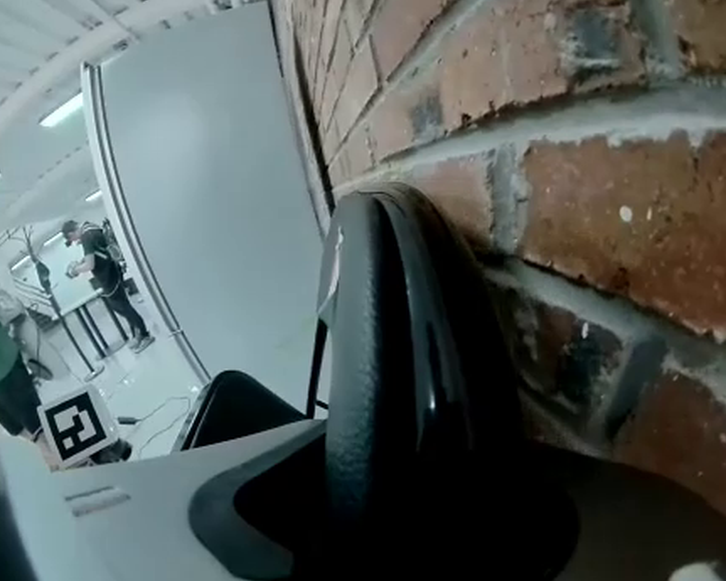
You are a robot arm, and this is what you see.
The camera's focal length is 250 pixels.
Let me check the distance from the point at 251,293 to the point at 410,106. (Unit: mm) Tell me briefly.
Answer: Just about 668 millimeters.
Let me check the distance from the point at 571,238 to the point at 521,346. (Unit: mm) Tell me briefly.
Answer: Just about 59 millimeters.
Let me check the distance from the point at 502,209 to the point at 256,352. (Unit: mm) Tell me briefly.
Answer: Just about 809 millimeters.
In this image, is the point at 256,352 over 1400 millimeters away from the camera?
Answer: No.
Is the point at 410,106 farther from the camera than the point at 521,346?
Answer: Yes.
Assess if the point at 169,396 is at a larger distance from the camera than the point at 251,293.
Answer: Yes.
